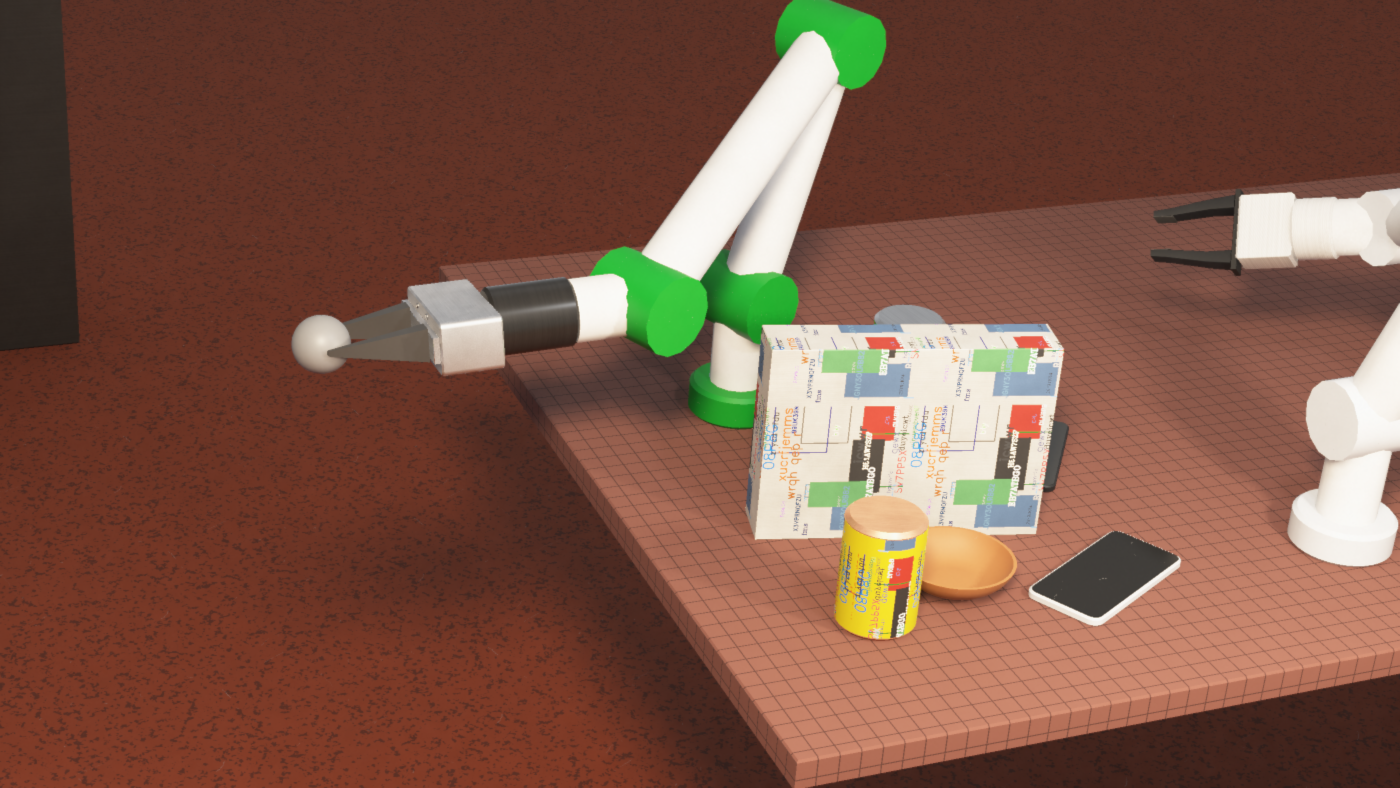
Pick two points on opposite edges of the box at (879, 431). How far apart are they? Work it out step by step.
Physical size ≈ 28.2 cm
Endpoints: (752, 432), (1051, 430)
Size in pixels = √((1051 − 752)² + (432 − 430)²) = 299 px
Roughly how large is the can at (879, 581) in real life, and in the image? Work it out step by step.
Physical size ≈ 12.6 cm
Endpoints: (873, 639), (889, 496)
Size in pixels = √((889 − 873)² + (639 − 496)²) = 144 px
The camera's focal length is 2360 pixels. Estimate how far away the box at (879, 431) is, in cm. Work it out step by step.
Distance = focal length × physical size / size in pixels = 2360 × 28.2 / 299 = 222.6 cm
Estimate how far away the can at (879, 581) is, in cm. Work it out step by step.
Distance = focal length × physical size / size in pixels = 2360 × 12.6 / 144 = 206.5 cm
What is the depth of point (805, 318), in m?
2.678
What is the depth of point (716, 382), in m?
2.431
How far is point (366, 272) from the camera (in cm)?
455.0
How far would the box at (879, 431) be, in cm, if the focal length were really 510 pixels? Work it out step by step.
Distance = focal length × physical size / size in pixels = 510 × 28.2 / 299 = 48.1 cm
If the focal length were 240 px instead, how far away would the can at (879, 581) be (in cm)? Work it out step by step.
Distance = focal length × physical size / size in pixels = 240 × 12.6 / 144 = 21.0 cm
